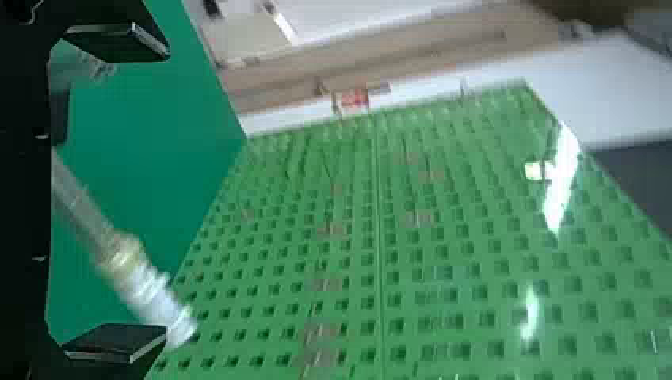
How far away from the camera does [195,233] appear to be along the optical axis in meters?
0.924

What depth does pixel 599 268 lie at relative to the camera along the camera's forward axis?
1.888 feet

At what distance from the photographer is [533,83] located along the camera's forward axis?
1277mm

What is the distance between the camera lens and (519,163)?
0.826 meters

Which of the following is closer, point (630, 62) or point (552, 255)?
point (552, 255)

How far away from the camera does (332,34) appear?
2.733 meters

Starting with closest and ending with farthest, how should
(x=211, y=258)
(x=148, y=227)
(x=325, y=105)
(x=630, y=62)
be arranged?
(x=148, y=227), (x=211, y=258), (x=630, y=62), (x=325, y=105)

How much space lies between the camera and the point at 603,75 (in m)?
1.194

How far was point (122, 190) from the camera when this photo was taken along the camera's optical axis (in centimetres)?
71.6

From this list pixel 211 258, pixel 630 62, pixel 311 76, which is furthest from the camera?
pixel 311 76

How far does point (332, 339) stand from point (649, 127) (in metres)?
1.010

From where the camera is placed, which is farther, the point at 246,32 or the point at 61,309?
the point at 246,32

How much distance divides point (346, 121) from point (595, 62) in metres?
0.964

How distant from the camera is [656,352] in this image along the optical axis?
1.530ft

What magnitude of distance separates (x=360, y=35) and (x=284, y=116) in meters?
1.194

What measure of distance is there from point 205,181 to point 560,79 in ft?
4.222

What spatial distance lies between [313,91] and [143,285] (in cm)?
165.3

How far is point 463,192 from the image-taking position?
31.43 inches

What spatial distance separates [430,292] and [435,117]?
2.091 feet

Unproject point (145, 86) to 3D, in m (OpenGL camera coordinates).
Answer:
(-0.470, 0.261, -0.829)

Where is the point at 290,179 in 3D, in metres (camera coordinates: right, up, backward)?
(-0.140, 0.040, -1.024)

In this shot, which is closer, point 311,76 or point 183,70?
point 183,70

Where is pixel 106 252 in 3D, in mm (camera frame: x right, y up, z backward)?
(-220, -57, -324)
